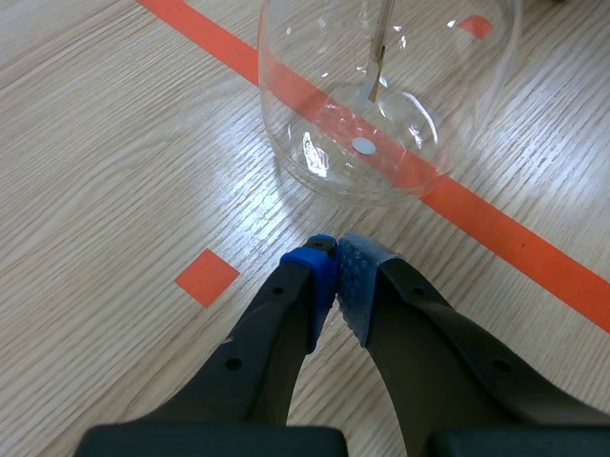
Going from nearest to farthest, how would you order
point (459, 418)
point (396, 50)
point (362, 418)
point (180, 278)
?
point (459, 418)
point (362, 418)
point (180, 278)
point (396, 50)

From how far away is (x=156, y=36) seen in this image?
223mm

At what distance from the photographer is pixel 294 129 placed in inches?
7.47

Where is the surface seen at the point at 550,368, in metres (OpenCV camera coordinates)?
(0.091, 0.050, 0.139)

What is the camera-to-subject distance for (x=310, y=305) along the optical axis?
10.0 centimetres

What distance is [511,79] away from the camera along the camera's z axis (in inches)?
7.94

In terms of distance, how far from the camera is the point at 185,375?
141 mm

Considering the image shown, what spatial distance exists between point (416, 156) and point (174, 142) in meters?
0.121

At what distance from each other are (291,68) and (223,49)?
44 mm

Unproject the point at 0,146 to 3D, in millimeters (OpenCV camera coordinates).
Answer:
(-158, -46, 190)

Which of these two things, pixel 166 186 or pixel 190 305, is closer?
pixel 190 305

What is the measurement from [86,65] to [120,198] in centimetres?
9.9

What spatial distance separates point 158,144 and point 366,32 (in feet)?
0.445

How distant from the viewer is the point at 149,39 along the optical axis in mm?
222

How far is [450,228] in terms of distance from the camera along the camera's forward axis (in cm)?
16.5

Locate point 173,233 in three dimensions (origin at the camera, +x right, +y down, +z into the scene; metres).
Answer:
(-0.060, -0.001, 0.167)

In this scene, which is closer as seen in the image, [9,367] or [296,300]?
[296,300]

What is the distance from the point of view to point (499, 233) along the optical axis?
0.164 metres

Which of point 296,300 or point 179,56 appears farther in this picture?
point 179,56

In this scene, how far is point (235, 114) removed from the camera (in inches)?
7.69

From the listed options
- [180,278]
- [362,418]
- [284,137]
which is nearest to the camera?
[362,418]

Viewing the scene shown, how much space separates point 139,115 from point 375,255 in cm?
15.8

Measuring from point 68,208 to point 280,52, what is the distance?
0.459 feet
